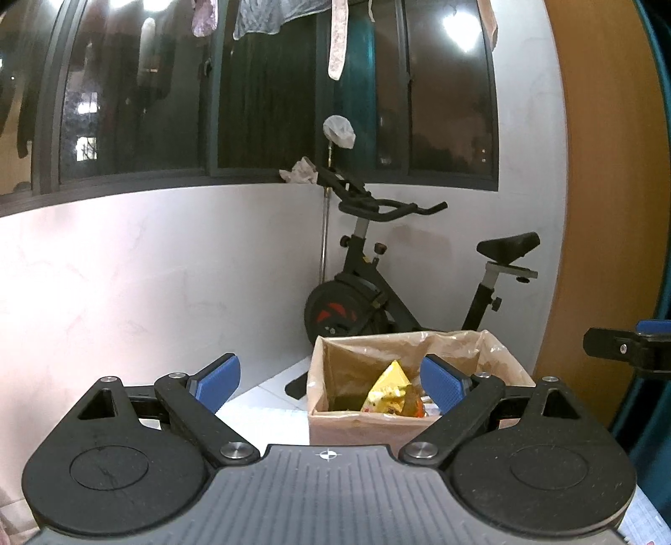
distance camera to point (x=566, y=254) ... 24.2 inches
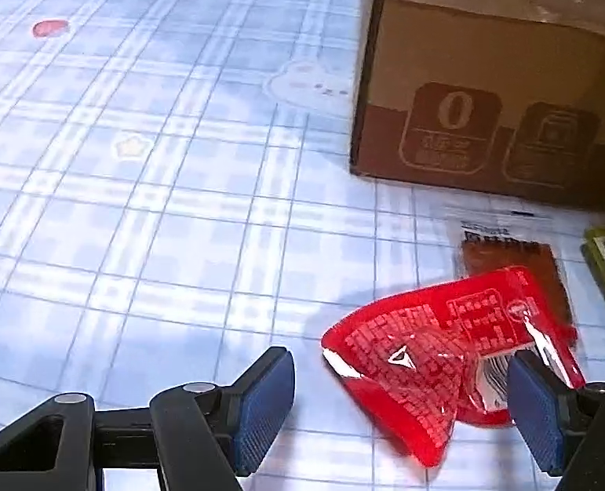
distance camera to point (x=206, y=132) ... 10.9 inches
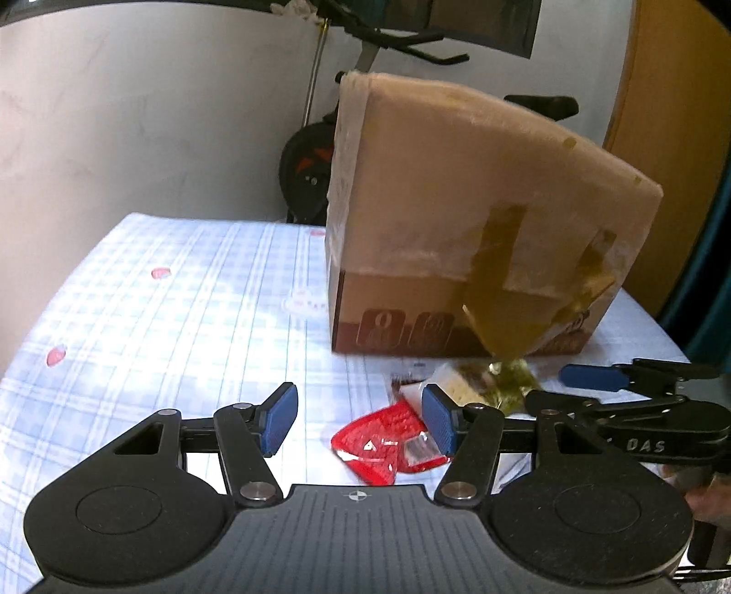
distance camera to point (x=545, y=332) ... 10.9 inches
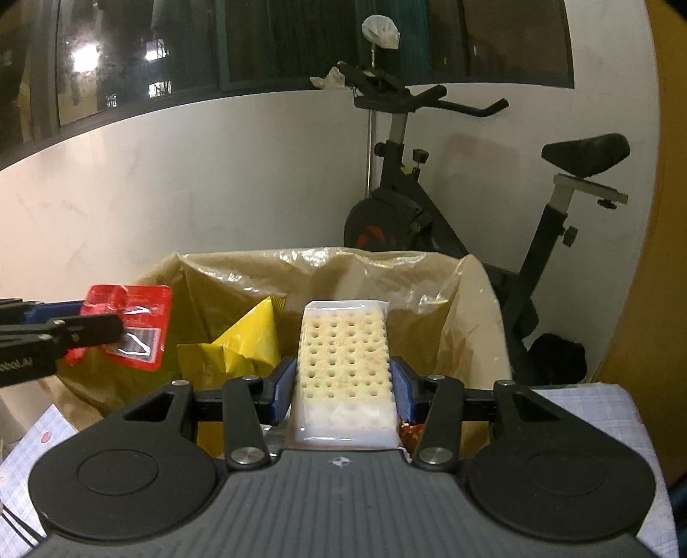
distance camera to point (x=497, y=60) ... 35.7 inches
